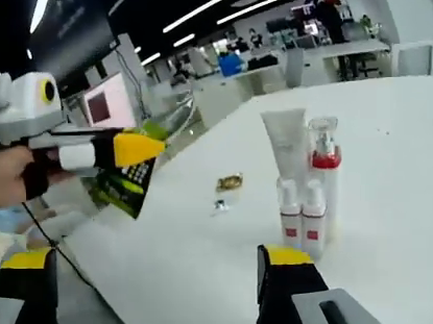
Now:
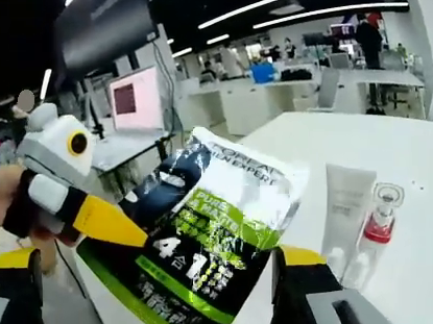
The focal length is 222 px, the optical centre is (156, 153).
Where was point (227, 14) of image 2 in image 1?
[190, 13]
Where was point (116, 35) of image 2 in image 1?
[82, 49]
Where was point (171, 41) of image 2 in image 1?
[138, 49]
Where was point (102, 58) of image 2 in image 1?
[72, 71]
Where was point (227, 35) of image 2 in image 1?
[193, 35]
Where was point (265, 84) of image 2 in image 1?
[234, 76]
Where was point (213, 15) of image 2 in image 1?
[176, 16]
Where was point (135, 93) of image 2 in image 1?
[107, 100]
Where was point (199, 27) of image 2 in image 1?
[164, 31]
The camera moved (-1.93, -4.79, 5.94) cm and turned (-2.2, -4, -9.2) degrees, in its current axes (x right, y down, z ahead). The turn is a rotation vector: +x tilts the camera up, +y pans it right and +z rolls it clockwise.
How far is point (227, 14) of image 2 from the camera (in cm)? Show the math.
Match in image 1: (190, 13)
Lens distortion: too large to triangulate
Depth by eye ≈ 433.9 cm
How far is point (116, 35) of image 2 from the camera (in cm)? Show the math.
Match in image 1: (82, 49)
Lens distortion: too large to triangulate
Depth by eye ≈ 62.6 cm
